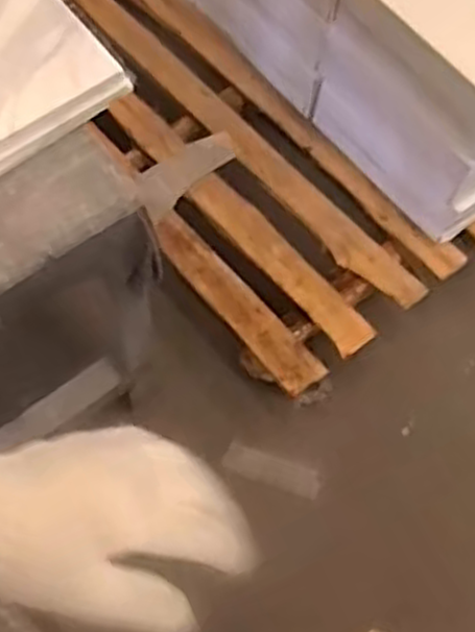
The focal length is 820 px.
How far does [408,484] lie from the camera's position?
4.381ft

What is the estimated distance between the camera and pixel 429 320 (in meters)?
1.39

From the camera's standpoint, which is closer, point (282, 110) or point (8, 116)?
point (8, 116)

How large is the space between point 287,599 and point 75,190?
31.27 inches

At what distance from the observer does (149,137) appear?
1429mm

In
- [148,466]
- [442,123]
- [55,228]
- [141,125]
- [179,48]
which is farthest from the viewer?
[179,48]

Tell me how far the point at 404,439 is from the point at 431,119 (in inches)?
19.81

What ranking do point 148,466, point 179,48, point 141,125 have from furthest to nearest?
1. point 179,48
2. point 141,125
3. point 148,466

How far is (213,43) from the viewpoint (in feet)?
5.25

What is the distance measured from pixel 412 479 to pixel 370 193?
0.48m

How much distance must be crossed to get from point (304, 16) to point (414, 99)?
0.816ft

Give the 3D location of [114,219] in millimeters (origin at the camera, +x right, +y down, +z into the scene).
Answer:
(-120, -94, 791)

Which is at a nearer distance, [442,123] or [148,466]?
[148,466]

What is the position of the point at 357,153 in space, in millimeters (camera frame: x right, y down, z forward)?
(201, -275, 1412)

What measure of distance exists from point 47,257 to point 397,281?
763 mm

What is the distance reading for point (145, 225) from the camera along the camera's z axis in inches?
32.50

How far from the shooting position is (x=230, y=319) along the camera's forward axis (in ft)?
4.20

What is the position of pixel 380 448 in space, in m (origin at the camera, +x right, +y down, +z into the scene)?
(0.226, 0.212, 1.337)

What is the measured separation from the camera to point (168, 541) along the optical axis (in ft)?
1.28

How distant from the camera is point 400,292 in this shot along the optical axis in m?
1.39

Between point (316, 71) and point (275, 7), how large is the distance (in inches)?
5.49

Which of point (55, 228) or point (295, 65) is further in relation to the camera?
point (295, 65)

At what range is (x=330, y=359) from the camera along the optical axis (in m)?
1.37
